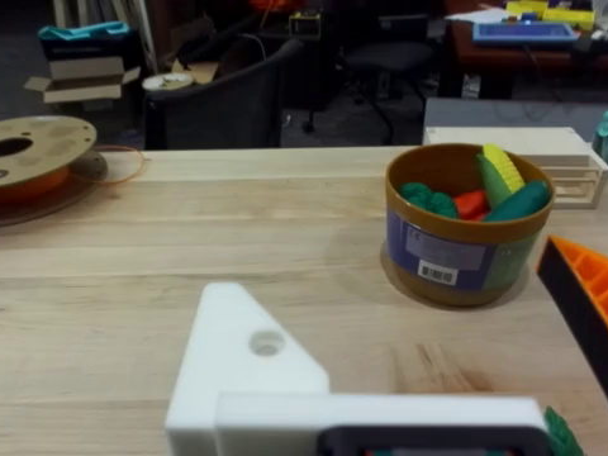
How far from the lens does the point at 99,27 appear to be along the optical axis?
3.04m

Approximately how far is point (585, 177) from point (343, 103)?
8.772 ft

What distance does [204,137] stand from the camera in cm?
101.9

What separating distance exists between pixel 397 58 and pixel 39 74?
2932mm

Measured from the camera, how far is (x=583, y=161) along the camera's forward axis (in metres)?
0.51

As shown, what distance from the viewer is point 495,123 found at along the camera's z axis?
4.804 ft

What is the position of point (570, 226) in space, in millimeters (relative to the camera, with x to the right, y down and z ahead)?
(290, -2, 489)

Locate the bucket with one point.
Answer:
(465, 227)

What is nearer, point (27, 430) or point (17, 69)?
point (27, 430)

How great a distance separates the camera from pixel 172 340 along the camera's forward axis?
383 mm

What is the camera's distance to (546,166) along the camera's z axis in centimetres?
51.9

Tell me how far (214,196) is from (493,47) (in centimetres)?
121.4

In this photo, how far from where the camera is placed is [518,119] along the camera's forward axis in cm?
146.2

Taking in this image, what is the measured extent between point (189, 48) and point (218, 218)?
3.03 meters

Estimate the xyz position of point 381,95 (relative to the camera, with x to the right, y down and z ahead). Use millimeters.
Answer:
(530, -898, 3117)

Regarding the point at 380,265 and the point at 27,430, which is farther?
the point at 380,265

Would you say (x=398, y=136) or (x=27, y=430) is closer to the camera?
(x=27, y=430)

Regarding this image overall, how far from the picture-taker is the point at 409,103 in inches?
119.18
